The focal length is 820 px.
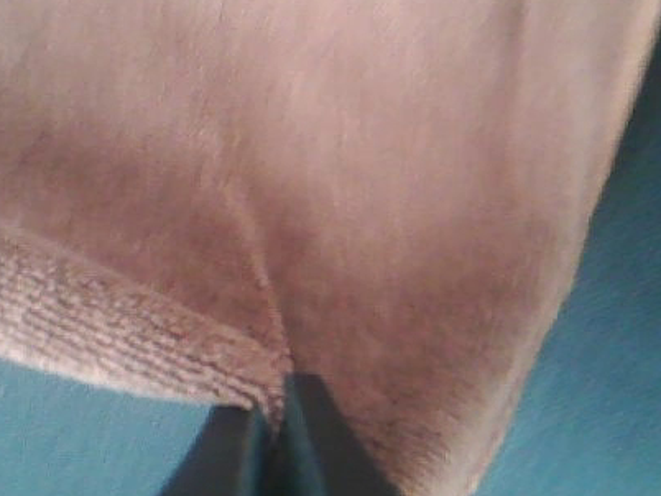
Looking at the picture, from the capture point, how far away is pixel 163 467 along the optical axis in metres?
0.248

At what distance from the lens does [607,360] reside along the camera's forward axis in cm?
22.8

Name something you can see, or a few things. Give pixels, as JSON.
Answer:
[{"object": "towel", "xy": [203, 73]}]

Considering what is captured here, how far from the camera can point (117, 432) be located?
247mm

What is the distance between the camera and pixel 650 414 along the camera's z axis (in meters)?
0.231

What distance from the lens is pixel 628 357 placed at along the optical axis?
0.227m

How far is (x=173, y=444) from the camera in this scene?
0.246m

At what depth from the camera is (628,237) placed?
21.8 cm
